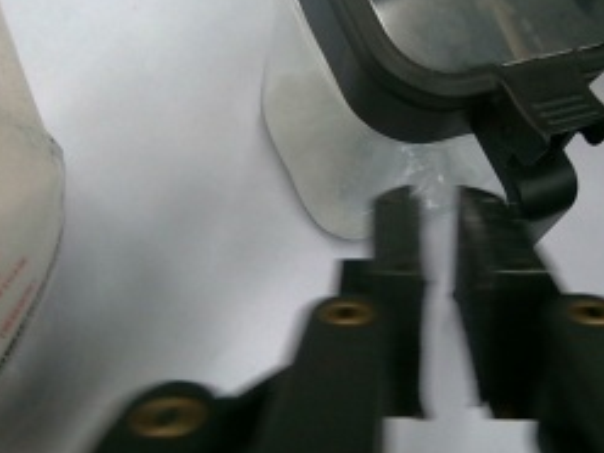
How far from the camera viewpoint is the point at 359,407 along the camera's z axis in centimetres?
5.6

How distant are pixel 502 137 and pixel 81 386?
0.427 feet

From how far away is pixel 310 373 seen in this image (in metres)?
0.06

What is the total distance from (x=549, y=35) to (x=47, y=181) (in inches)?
4.56

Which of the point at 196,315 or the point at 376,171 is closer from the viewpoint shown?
the point at 376,171

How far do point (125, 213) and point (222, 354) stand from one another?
55mm

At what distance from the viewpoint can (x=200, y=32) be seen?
21.2 cm

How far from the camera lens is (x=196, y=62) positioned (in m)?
0.21

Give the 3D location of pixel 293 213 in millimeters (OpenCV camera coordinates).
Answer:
(-2, -5, 187)

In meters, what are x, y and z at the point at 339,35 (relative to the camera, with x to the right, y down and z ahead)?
(0.009, -0.044, 0.121)

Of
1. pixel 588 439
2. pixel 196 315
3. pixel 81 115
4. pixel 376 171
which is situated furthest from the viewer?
pixel 81 115

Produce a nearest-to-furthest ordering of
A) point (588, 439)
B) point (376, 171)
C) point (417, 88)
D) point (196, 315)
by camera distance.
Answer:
point (588, 439)
point (417, 88)
point (376, 171)
point (196, 315)

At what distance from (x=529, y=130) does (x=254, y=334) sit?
0.336ft

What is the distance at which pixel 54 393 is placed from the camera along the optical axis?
155 mm

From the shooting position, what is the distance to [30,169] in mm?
108

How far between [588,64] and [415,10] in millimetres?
45

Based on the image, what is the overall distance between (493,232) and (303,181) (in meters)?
0.10

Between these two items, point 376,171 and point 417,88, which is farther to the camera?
point 376,171

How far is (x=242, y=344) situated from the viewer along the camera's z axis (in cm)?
16.7

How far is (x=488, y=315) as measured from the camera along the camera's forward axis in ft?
0.26

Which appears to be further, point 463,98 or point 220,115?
point 220,115

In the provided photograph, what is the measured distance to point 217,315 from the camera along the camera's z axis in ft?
0.56

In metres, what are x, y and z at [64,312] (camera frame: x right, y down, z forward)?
(-0.067, 0.025, 0.164)
